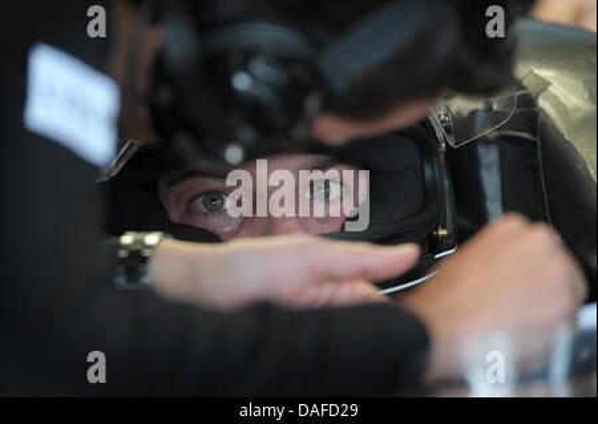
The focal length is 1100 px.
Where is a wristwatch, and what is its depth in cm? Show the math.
Position in the image: (136, 258)
Opposite edges: (124, 287), (146, 233)
Size in pixels = sqrt((146 - 124)^2 + (287 - 233)^2) = 58 px
Actual size: about 3.5 cm
Depth = focal length * actual size / size in pixels = 1100 * 3.5 / 58 = 66.4 cm
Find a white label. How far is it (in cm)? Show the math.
Position in the image: (72, 104)
Opposite edges: (31, 49), (112, 158)
Size in pixels = sqrt((112 - 31)^2 + (158 - 49)^2) = 136 px
Actual size: about 6.7 cm
Depth = focal length * actual size / size in pixels = 1100 * 6.7 / 136 = 54.2 cm
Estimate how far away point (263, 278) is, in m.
0.624
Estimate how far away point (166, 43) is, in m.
0.537
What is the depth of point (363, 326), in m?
0.580
